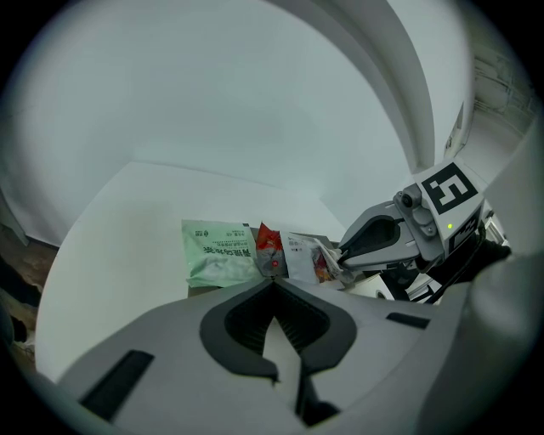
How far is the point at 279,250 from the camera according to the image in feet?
0.544

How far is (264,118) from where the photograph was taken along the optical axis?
332 millimetres

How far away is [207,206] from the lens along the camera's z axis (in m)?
0.278

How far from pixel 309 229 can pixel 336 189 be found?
0.386 meters

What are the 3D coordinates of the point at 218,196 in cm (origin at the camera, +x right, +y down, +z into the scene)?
(-13.8, -5.4, 31.8)

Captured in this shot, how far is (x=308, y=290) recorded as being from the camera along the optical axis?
79 mm

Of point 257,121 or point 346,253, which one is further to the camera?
point 257,121

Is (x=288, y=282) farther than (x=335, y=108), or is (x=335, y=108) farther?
(x=335, y=108)

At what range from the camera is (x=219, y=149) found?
35.5cm

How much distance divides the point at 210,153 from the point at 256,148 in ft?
0.483

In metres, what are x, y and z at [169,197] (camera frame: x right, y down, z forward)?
(-0.230, -0.045, 0.243)

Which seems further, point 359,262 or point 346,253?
point 346,253

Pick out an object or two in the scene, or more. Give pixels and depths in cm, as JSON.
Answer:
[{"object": "green packet", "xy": [217, 252], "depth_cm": 12.7}, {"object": "red packet", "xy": [269, 246], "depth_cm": 16.5}, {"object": "white packet", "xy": [299, 254], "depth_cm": 17.0}]

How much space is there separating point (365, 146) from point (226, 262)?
73.2cm

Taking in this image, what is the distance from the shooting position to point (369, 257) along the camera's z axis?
0.133 m

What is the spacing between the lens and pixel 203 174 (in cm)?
36.3

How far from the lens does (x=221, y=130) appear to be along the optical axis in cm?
32.0

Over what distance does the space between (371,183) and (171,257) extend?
1000 mm
